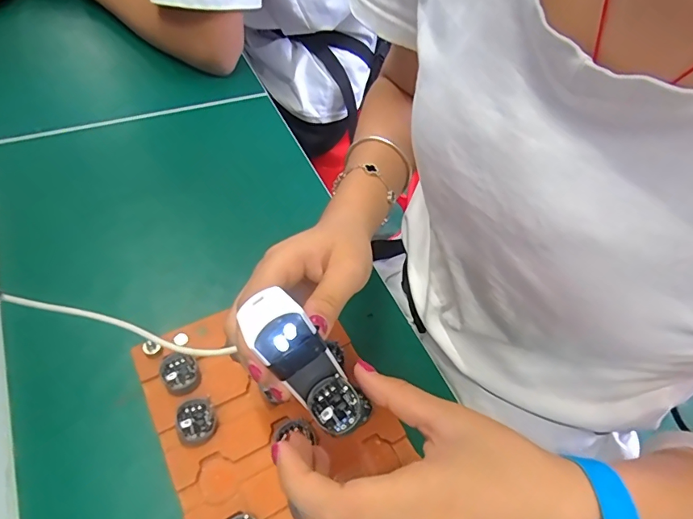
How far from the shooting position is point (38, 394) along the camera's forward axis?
0.323 meters

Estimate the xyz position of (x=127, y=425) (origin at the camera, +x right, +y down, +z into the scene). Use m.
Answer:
(-0.154, 0.117, 0.319)

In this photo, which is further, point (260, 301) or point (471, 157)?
point (471, 157)

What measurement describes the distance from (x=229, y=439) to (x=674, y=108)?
0.302 meters

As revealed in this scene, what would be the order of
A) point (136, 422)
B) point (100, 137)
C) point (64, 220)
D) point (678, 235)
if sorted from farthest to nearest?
point (100, 137), point (64, 220), point (136, 422), point (678, 235)

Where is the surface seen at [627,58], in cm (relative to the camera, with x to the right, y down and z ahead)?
(10.8, -7.7, 17.2)

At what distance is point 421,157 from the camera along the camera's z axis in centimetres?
27.2

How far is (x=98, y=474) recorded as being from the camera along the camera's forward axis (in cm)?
29.9

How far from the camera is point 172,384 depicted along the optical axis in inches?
12.45

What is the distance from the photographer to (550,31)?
0.585 feet

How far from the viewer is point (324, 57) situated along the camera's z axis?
716mm

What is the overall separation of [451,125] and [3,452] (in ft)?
1.137

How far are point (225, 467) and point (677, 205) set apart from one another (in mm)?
287

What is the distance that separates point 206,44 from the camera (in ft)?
1.731

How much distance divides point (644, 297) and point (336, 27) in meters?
0.650

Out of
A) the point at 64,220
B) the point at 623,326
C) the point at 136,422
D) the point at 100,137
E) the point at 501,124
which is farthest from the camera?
the point at 100,137

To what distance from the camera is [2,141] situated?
454 mm

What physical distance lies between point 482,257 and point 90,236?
1.160 ft

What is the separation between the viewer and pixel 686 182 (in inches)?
6.39

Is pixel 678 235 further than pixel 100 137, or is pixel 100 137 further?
pixel 100 137

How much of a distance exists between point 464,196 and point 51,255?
35.3 cm

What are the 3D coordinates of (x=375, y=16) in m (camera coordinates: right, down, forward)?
(0.020, -0.167, 0.309)

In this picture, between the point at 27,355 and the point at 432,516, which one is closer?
the point at 432,516
